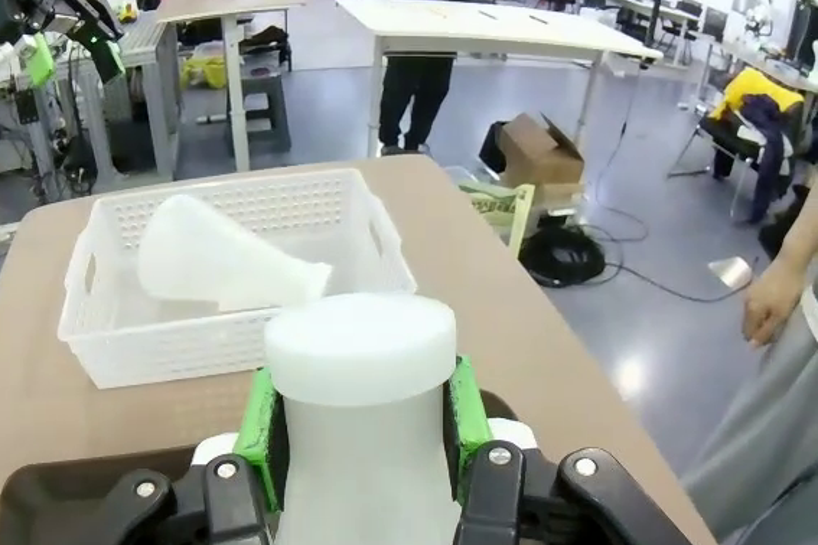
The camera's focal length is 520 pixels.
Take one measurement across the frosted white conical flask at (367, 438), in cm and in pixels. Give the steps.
Physical size: about 3.9 cm
Edges: (290, 440), (442, 438)
Size in the image = sqrt((442 - 290)^2 + (440 - 438)^2) = 152 px
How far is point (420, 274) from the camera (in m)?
0.545
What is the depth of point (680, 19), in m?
4.841
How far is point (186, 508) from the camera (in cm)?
9.9
